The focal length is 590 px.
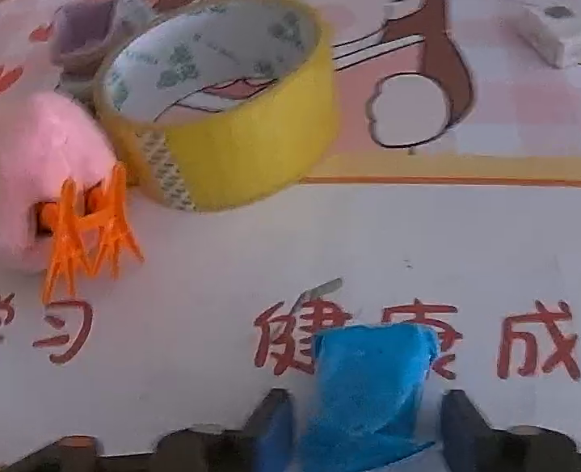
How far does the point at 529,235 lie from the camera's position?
0.637 feet

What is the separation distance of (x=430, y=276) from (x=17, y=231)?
0.137 m

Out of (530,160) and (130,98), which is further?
(130,98)

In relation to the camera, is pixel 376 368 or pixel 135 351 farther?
pixel 135 351

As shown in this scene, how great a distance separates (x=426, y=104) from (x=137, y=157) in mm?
117

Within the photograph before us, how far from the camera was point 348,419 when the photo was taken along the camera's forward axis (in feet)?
0.435

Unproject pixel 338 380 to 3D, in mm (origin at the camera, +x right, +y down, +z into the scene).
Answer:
(11, 34, 139)

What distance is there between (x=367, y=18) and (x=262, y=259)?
14.6 cm

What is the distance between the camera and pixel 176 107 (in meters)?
0.263

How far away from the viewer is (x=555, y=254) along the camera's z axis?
188 millimetres

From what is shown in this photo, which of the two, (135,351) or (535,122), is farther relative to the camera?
(535,122)

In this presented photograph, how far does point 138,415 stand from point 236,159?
3.56 inches

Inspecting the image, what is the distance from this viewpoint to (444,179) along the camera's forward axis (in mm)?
215

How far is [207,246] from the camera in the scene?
21.5cm

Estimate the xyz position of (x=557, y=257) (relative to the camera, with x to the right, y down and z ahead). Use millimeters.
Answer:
(89, 7, 188)

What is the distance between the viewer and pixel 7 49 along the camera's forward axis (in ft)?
1.096

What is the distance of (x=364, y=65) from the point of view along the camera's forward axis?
0.261 metres

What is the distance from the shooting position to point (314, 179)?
22.5 centimetres

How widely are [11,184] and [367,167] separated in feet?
0.417

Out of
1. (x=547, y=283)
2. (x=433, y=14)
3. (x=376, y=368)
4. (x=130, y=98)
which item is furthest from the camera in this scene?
(x=433, y=14)

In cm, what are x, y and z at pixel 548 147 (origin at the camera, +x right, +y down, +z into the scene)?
(9.8, -3.5, 21.6)

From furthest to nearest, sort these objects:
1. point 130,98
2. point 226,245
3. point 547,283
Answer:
point 130,98
point 226,245
point 547,283

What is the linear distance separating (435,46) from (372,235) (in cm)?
11.1
